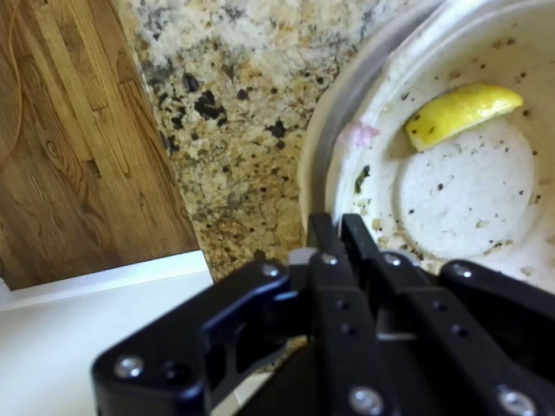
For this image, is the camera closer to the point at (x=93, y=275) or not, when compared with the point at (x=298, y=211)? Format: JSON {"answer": false}
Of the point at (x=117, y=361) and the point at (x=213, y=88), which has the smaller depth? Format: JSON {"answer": "point at (x=117, y=361)"}
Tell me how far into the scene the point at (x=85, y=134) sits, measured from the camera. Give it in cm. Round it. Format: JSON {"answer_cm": 133}
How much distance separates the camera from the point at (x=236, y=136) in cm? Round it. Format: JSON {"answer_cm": 29}
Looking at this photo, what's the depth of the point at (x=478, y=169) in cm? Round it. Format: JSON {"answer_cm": 23}
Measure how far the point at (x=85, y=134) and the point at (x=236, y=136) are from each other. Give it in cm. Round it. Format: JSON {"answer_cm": 121}
